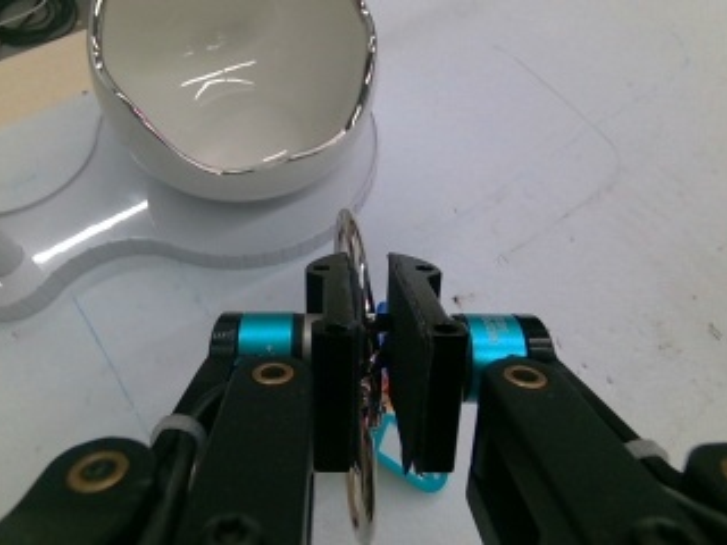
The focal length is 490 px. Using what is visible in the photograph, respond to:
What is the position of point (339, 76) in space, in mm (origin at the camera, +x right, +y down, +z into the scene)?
(-13, -102, 255)

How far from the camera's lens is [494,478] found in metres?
0.071

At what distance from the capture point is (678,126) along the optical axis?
35.9 cm

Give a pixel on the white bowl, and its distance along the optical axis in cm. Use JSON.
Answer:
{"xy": [230, 85], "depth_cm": 27.8}

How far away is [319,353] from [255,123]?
23.2 centimetres

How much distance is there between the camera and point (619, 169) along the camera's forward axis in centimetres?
33.5

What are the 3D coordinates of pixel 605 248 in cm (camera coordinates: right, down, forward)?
(14.3, -1.4, 30.5)

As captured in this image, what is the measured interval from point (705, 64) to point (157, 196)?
16.02 inches

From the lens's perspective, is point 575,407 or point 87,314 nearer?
point 575,407

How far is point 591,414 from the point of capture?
6.5 cm

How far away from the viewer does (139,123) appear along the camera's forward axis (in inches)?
7.69

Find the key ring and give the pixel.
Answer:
[355, 241]

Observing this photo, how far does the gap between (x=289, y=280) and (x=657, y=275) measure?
214 mm

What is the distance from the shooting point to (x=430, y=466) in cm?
8.7

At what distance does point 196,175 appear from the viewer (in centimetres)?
21.3

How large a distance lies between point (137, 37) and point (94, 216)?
3.71 inches

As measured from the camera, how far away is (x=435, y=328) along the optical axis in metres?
0.084

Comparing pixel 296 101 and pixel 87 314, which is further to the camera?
pixel 296 101

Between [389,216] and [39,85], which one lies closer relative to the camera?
[389,216]
